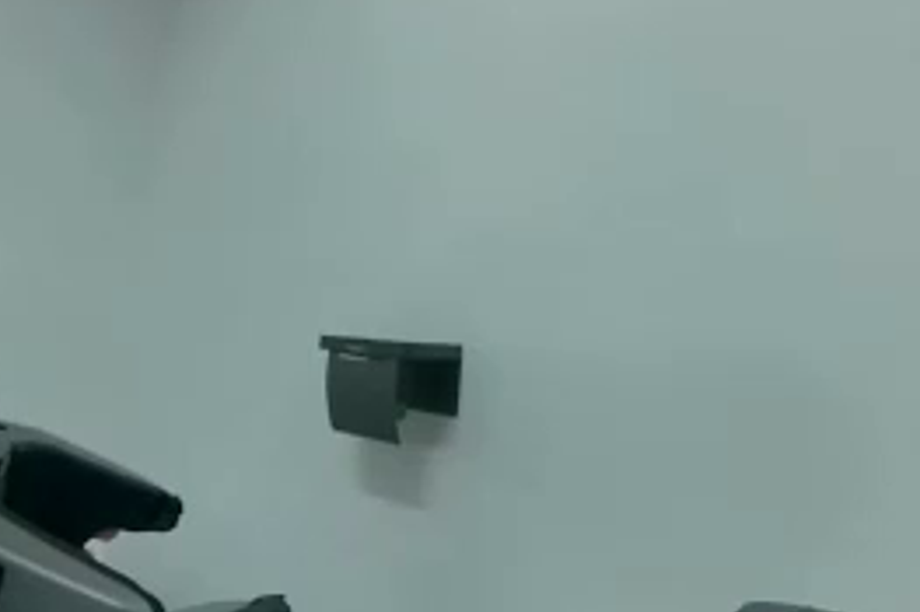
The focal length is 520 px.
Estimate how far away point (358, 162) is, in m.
0.84
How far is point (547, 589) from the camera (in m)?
0.63
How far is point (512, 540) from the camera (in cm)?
66.1
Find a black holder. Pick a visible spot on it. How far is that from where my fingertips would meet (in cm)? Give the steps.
Where the fingertips would meet: at (479, 598), depth ≈ 10.7 cm
Black holder: at (376, 382), depth ≈ 64.4 cm
Forward = object depth - fingertip depth = 64.4 - 10.7 = 53.7 cm
Right of the fingertips ≈ -16.3 cm
Down from the fingertips ≈ -1.4 cm
Total distance = sqrt(forward^2 + right^2 + down^2) = sqrt(53.7^2 + (-16.3)^2 + (-1.4)^2) = 56.1 cm
